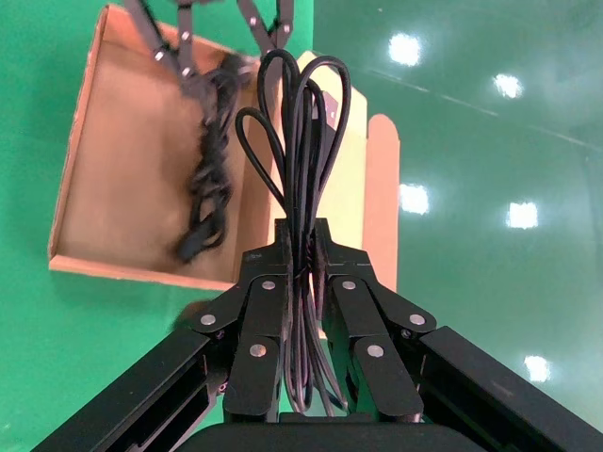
**Question:** Checking: how far is point x=78, y=373 from point x=118, y=154 in mm?
**Answer:** About 200 mm

**Question:** Compared with point x=459, y=274, is point x=529, y=100 closer to the camera? Yes or no?
**Answer:** No

**Question:** Estimate, in the real 3D scene, the distance from point x=448, y=308 to point x=529, y=100. [mm]
**Answer:** About 494 mm

**Question:** need distance point x=459, y=274 to point x=531, y=357
[mm]
**Answer:** About 215 mm

**Question:** Which one's further back, point x=448, y=308 or point x=362, y=265?
**Answer:** Point x=448, y=308

**Question:** Quick one: depth of point x=118, y=154 in mm?
**Answer:** About 384 mm

**Question:** Which is farther away in this picture, point x=78, y=373 or point x=531, y=357?
**Answer:** Point x=531, y=357

